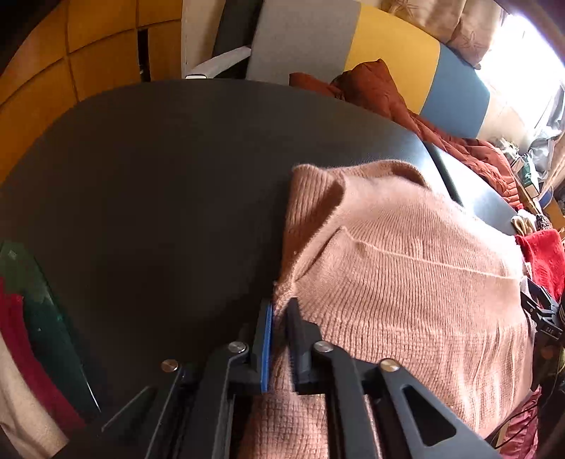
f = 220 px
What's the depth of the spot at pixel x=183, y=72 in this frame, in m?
0.904 m

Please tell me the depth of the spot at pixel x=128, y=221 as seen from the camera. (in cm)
15.1 cm

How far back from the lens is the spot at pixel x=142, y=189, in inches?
6.7 in

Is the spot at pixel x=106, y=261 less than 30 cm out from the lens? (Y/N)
Y

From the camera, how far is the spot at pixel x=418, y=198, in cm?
18.9 cm

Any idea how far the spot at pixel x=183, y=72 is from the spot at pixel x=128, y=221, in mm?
1346 mm

